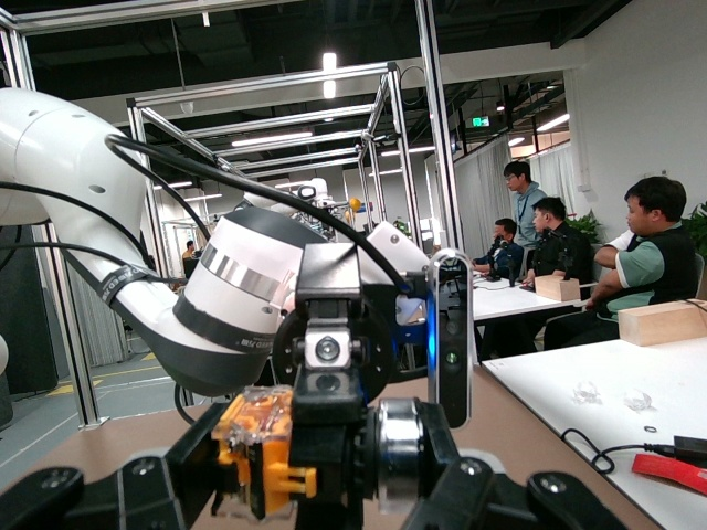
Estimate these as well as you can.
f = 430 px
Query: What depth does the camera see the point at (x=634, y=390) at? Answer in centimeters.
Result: 97.6 centimeters
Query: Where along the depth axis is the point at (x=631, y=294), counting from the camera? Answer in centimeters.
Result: 204.0 centimeters
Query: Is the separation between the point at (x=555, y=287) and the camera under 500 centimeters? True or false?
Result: true
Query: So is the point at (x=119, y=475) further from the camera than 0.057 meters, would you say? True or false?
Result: true
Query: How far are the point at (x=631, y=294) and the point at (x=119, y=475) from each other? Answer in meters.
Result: 2.377 meters
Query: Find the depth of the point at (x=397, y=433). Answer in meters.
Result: 0.127 meters
